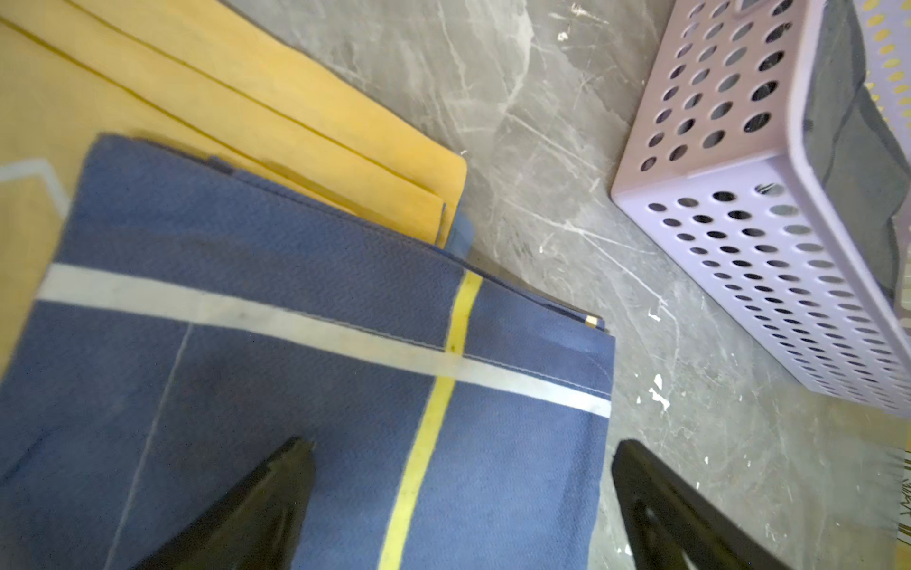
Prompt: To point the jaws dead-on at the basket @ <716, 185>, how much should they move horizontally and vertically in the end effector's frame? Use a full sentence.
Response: To line the gripper up with the basket @ <716, 185>, it should move 0.111 m to the right and 0.059 m up.

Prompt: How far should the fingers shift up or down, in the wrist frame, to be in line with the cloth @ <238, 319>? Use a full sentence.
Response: In the wrist camera image, the vertical offset of the cloth @ <238, 319> from the gripper's pointing line is 0.038 m up.

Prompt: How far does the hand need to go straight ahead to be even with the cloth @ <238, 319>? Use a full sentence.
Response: For the fingertips to be even with the cloth @ <238, 319>, the arm must advance 0.013 m.

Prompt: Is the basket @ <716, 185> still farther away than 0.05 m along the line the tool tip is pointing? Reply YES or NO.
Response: YES.

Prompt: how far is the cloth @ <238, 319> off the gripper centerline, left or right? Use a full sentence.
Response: The left-right offset of the cloth @ <238, 319> with respect to the end effector is 0.062 m to the left.

